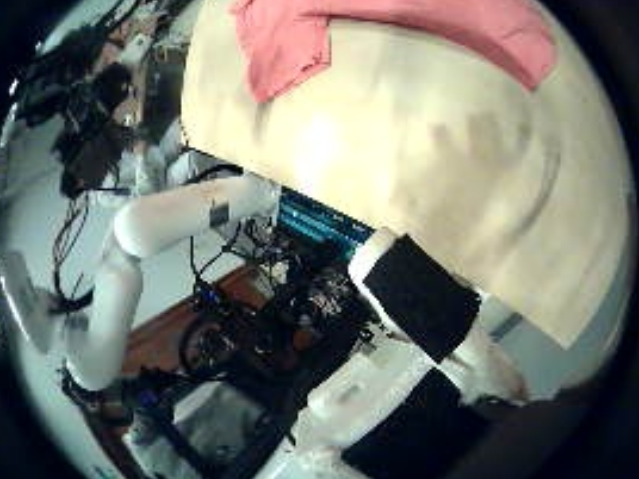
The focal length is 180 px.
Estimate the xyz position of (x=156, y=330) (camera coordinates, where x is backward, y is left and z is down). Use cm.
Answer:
(-98.9, 127.5, 74.6)

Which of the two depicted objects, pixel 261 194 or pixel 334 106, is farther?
pixel 261 194

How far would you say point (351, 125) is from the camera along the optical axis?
0.224m

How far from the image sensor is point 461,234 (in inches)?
8.13

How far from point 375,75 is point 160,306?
1.819 metres

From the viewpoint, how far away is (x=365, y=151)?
23.1 centimetres

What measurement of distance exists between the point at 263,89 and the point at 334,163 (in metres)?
0.190

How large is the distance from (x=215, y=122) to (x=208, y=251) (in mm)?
1727

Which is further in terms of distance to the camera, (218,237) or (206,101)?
(218,237)

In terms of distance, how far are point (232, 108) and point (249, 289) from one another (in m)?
1.643

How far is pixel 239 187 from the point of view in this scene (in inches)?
13.19

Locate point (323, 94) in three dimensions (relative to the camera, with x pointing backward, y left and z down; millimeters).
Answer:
(-220, -9, -217)

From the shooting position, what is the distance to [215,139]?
382 mm

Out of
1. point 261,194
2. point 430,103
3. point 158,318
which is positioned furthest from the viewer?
point 158,318

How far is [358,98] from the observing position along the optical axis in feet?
0.663

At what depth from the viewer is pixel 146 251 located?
199 millimetres

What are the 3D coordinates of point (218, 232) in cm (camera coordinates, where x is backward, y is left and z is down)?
(-201.2, 124.5, -8.0)

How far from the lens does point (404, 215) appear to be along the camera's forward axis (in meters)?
0.241

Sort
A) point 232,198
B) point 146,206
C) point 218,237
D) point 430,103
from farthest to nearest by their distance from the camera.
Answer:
point 218,237 → point 232,198 → point 146,206 → point 430,103

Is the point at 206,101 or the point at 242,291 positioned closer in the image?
the point at 206,101

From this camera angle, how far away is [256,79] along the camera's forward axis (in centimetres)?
23.5

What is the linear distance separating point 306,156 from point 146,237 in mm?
281

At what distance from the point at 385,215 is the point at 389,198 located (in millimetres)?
26
